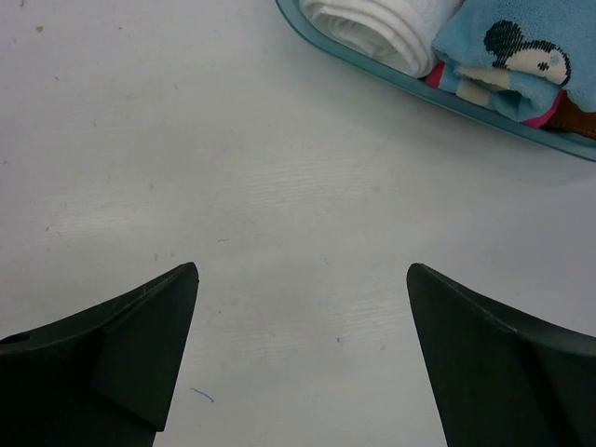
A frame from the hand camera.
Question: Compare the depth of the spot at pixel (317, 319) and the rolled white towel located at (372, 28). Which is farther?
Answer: spot at pixel (317, 319)

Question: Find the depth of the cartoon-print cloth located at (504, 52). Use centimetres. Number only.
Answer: 22.3

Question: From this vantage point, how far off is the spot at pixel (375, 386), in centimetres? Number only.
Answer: 34.6

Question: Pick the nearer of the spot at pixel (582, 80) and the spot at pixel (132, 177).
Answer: spot at pixel (582, 80)

